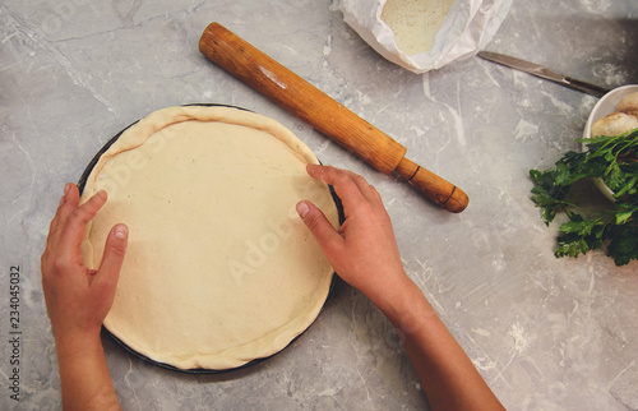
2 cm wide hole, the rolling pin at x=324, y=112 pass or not no
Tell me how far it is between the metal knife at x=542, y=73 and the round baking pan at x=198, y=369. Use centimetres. Somewhere around 56.3 cm.
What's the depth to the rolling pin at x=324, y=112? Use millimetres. It's roughly 616 mm from the lens.
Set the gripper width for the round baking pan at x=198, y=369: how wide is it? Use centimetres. Around 29.4 cm across.
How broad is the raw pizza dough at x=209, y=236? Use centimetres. Somewhere near 28.6 cm.
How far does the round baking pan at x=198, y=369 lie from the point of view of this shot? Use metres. The camera is 0.547 m from the round baking pan at x=198, y=369.
